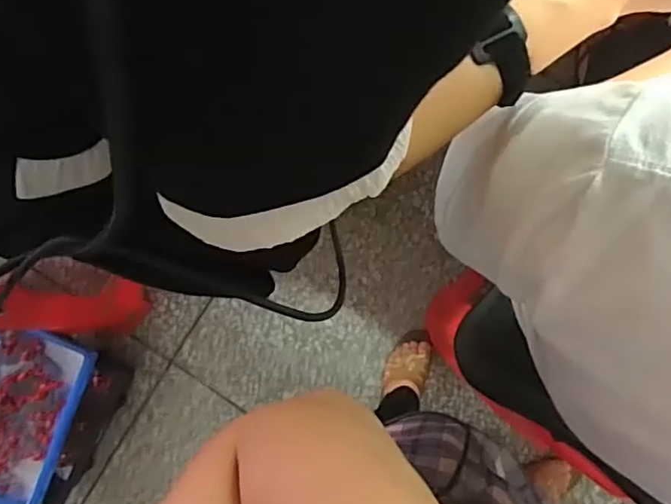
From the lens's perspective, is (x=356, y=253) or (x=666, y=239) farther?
(x=356, y=253)

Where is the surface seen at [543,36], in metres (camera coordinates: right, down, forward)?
(0.124, -0.128, 0.344)

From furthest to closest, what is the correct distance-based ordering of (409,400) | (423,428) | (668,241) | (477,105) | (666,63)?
(409,400) → (423,428) → (666,63) → (477,105) → (668,241)

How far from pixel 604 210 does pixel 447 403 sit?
0.986m

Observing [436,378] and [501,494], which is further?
[436,378]

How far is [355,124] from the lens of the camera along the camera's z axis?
0.751 feet

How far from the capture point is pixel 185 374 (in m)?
1.272

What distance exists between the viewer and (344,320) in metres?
1.226

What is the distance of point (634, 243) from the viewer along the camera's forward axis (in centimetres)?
25.2

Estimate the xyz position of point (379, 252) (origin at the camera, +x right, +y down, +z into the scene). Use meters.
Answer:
(0.094, -0.001, 1.226)

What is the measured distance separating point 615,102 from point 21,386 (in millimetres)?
1227

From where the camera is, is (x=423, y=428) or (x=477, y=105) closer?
(x=477, y=105)

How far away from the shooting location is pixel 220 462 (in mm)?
229

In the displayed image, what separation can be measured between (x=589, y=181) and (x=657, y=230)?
39mm

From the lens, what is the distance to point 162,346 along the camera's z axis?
1.272 metres

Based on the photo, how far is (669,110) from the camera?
0.831 feet

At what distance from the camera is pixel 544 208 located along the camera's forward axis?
29.3cm

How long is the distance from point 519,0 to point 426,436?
0.437 m

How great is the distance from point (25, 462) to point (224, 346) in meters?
0.428

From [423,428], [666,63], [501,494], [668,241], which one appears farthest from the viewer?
[423,428]

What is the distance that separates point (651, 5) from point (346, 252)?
909 millimetres

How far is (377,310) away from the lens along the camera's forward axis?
3.998 ft

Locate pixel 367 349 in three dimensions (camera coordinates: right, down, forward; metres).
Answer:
(0.068, 0.197, 1.218)
